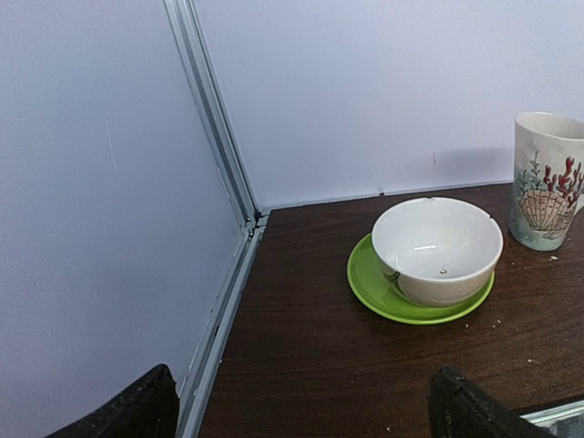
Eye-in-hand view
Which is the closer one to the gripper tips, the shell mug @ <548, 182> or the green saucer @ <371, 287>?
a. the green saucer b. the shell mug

a

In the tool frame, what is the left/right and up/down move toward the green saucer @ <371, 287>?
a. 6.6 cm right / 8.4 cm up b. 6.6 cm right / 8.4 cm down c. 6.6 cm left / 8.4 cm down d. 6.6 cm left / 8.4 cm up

b

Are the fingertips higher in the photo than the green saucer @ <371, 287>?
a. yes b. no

b

